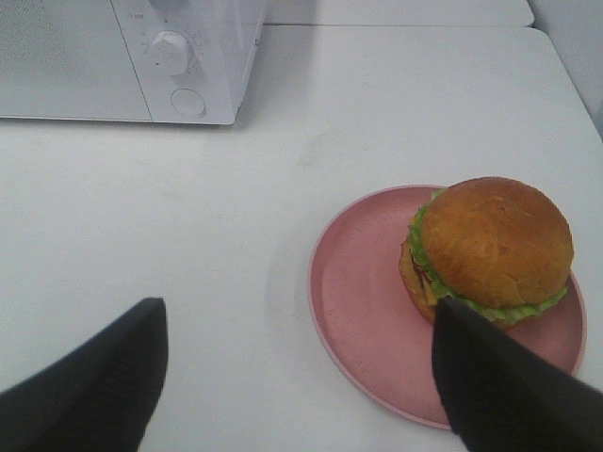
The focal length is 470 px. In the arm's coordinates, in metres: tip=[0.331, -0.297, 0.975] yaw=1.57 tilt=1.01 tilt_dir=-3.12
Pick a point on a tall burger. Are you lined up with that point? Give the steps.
Tall burger: at (490, 249)
Spot straight below the gripper: below the image
Gap right in the image ≈ 0.125 m
Gap up in the image ≈ 0.118 m
Image right, in the arm's axes = (cos(yaw), sin(yaw)) = (cos(1.57), sin(1.57)) = (0.001, 1.000)
Image up, in the arm's axes = (-sin(yaw), cos(yaw)) = (-1.000, 0.001)
Move = gap right * image right + gap up * image up = 0.125 * (0.001, 1.000) + 0.118 * (-1.000, 0.001) = (-0.118, 0.125) m
Target = tip + move = (0.331, -0.297) + (-0.118, 0.125) = (0.213, -0.172) m
Length of the move = sqrt((-0.118)^2 + 0.125^2) = 0.172 m
Lined up (within 0.02 m)? 0.172 >= 0.02, so no
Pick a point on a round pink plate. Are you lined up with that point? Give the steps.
Round pink plate: at (363, 301)
Spot straight below the gripper: below the image
Gap right in the image ≈ 0.050 m
Gap up in the image ≈ 0.124 m
Image right, in the arm's axes = (cos(yaw), sin(yaw)) = (cos(1.57), sin(1.57)) = (0.001, 1.000)
Image up, in the arm's axes = (-sin(yaw), cos(yaw)) = (-1.000, 0.001)
Move = gap right * image right + gap up * image up = 0.050 * (0.001, 1.000) + 0.124 * (-1.000, 0.001) = (-0.124, 0.050) m
Target = tip + move = (0.331, -0.297) + (-0.124, 0.050) = (0.207, -0.247) m
Length of the move = sqrt((-0.124)^2 + 0.050^2) = 0.134 m
Lined up (within 0.02 m)? 0.134 >= 0.02, so no
